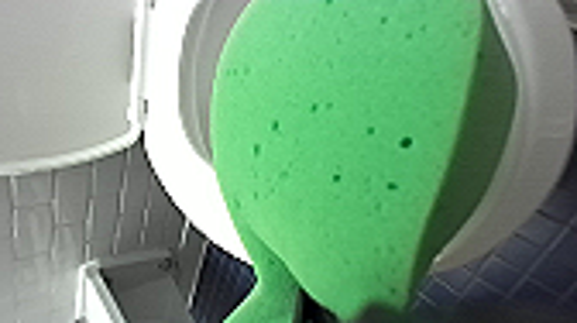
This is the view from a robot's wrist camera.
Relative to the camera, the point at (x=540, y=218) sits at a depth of 48 cm.
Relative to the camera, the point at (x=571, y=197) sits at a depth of 46 cm.
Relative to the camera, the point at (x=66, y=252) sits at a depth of 82 cm.
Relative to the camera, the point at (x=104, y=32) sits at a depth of 41 cm.
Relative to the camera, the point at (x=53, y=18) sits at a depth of 38 cm.
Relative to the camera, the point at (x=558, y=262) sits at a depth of 47 cm.
